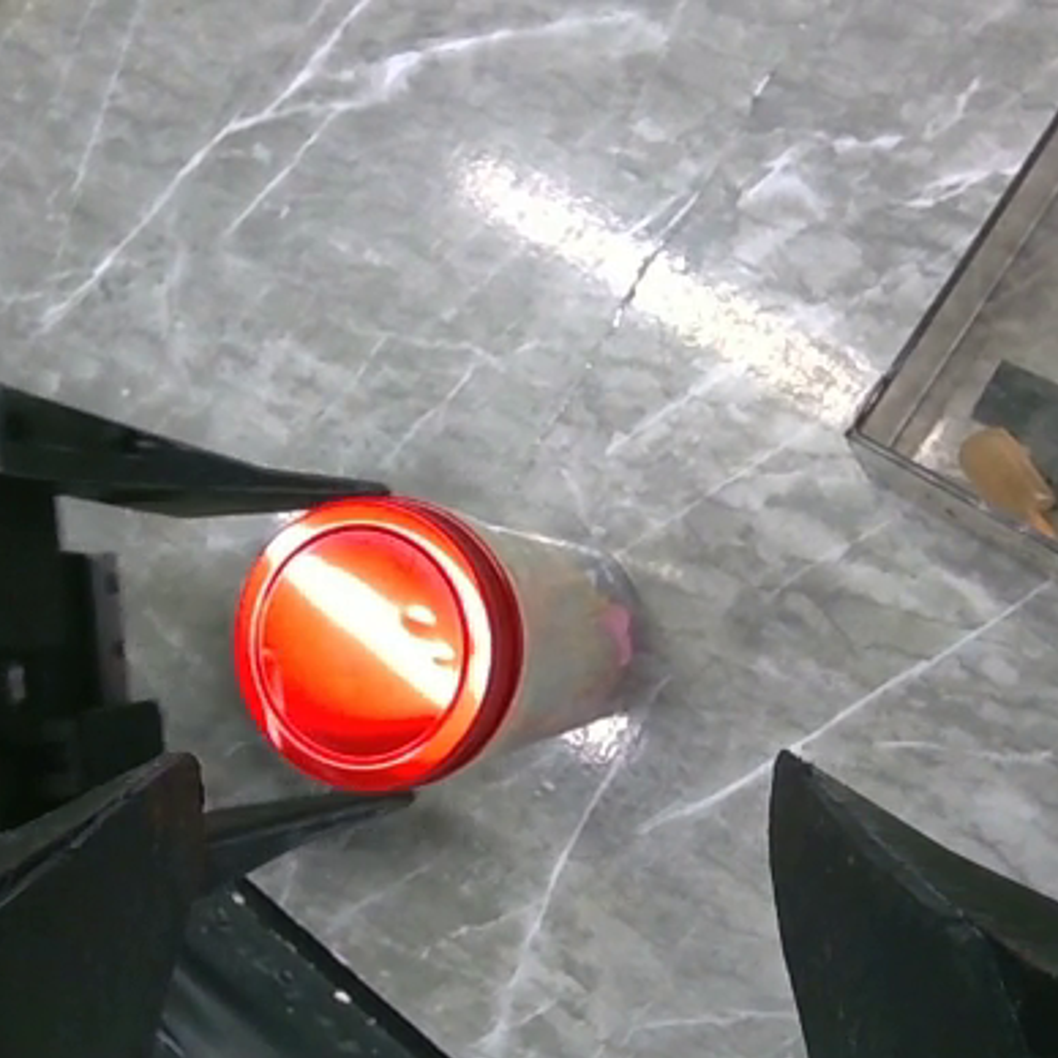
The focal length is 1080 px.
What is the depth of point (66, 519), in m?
0.41
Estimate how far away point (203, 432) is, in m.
0.39
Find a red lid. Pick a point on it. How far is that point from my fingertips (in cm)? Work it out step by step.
Where the fingertips would meet: at (478, 782), depth ≈ 14.9 cm
Red lid: at (377, 625), depth ≈ 22.4 cm
Forward = object depth - fingertip depth = 22.4 - 14.9 = 7.5 cm
Right of the fingertips ≈ -2.4 cm
Down from the fingertips ≈ -2.3 cm
Total distance = √(forward² + right² + down²) = √(7.5² + (-2.4)² + (-2.3)²) = 8.2 cm
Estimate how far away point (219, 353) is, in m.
0.38
